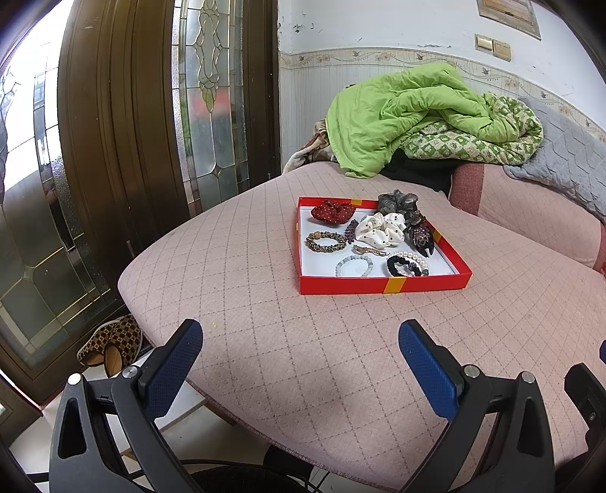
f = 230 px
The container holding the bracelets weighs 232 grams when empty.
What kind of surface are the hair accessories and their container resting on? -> They are resting on a bed-like surface covered in pink quilted fabric.
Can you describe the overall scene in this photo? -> A shallow red box with a white interior holds bracelets and fabric hair accessories on a large pink quilted surface, with black and blue gripper fingers in the foreground. Behind it is a pile of bedding that includes a bright green quilt, beside a wall with a decorative border. On the left are dark frames with patterned glass panels.
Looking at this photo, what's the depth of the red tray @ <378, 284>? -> 0.284 metres.
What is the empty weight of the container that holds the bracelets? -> 232 grams
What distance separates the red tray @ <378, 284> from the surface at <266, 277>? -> 0.152 metres.
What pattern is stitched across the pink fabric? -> The pink fabric has a diamond grid pattern of stitched lines.
